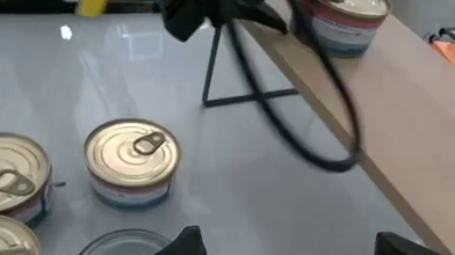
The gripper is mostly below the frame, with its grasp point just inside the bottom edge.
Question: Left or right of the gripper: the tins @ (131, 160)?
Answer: For the tins @ (131, 160), it's left.

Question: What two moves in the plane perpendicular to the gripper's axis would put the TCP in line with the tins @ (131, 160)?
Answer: It's 130 mm to the left and 49 mm down.

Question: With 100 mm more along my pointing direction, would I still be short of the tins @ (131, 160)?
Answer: yes

